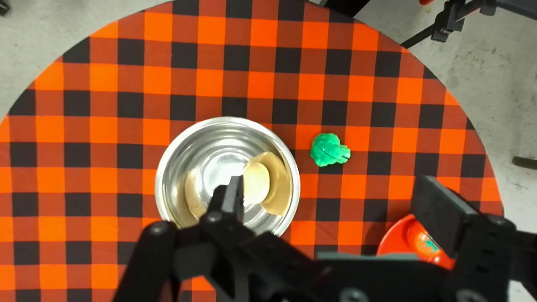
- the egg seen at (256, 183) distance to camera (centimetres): 46.8
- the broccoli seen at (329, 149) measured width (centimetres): 6.0
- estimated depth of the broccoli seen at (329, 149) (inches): 18.6
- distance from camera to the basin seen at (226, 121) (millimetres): 430
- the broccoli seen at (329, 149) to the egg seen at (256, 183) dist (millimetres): 123
